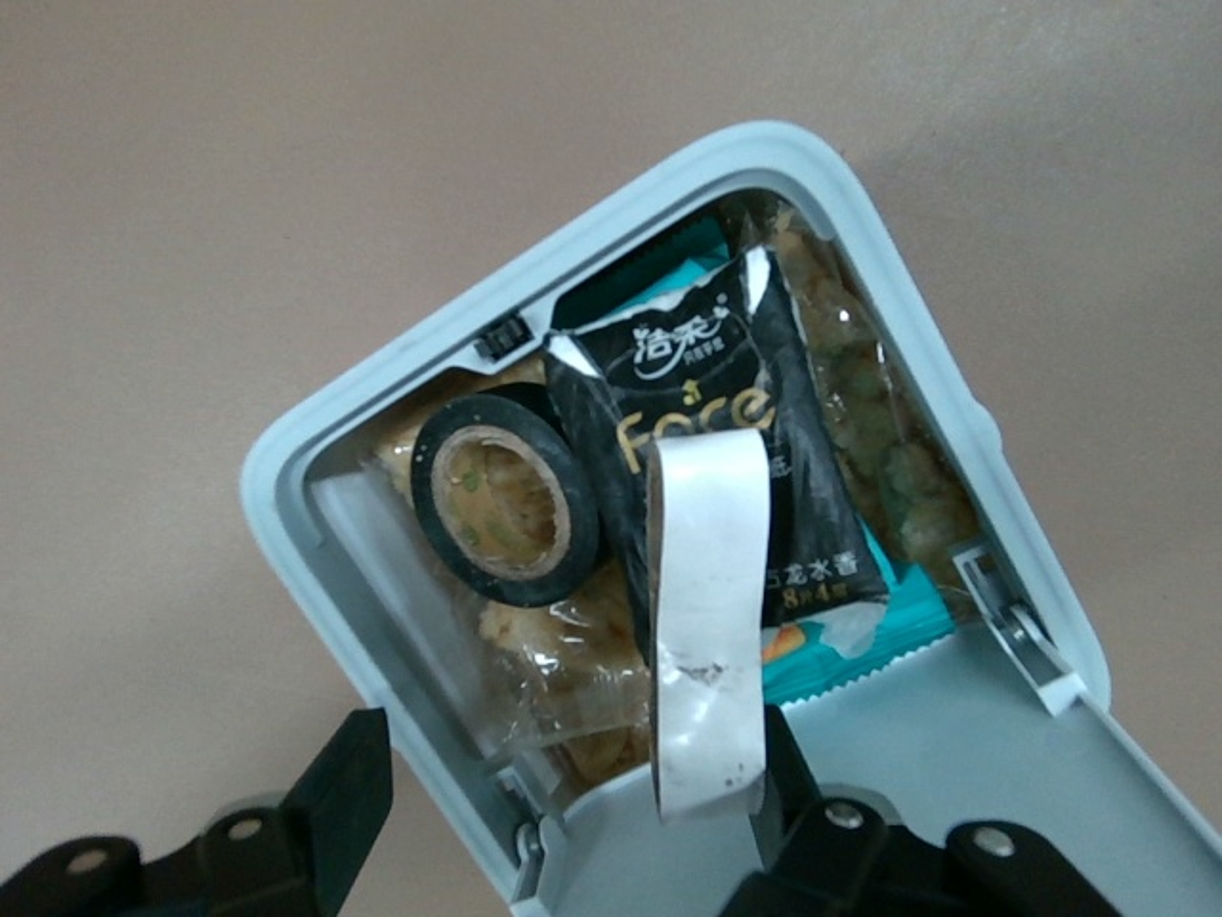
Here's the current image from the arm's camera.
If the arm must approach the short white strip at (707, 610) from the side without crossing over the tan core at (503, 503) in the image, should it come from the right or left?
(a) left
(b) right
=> b
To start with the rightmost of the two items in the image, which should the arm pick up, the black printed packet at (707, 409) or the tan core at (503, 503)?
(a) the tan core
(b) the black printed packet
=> b
